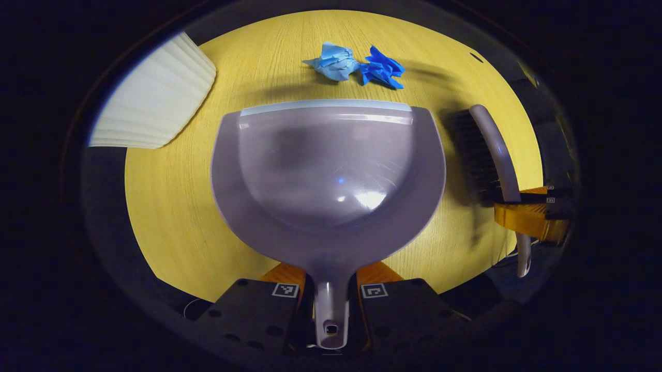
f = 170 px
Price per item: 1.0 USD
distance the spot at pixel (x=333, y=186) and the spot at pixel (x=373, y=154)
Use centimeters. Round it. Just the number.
5
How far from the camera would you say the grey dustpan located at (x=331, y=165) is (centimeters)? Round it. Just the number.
15
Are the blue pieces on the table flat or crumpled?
They are crumpled.
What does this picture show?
A wide-angle view of a wooden-topped table with a dustpan, a brush held in a gripper, two crumpled blue pieces and a white ribbed object at the edge.
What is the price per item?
The price per item is 1.0 USD.
